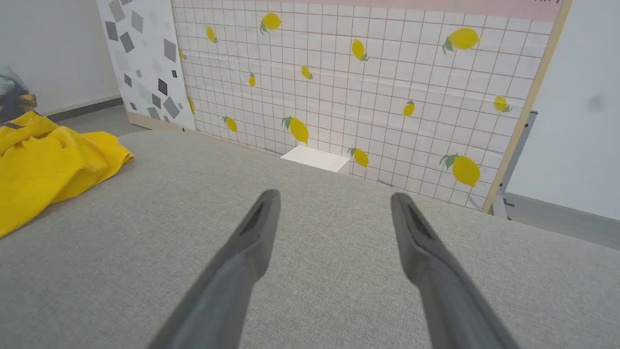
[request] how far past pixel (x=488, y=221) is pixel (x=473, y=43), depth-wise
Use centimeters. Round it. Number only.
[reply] 31
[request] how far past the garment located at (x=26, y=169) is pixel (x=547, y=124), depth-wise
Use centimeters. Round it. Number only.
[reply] 44
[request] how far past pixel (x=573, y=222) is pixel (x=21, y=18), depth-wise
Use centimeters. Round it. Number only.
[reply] 46
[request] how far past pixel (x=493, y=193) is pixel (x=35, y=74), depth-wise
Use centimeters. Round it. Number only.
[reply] 67
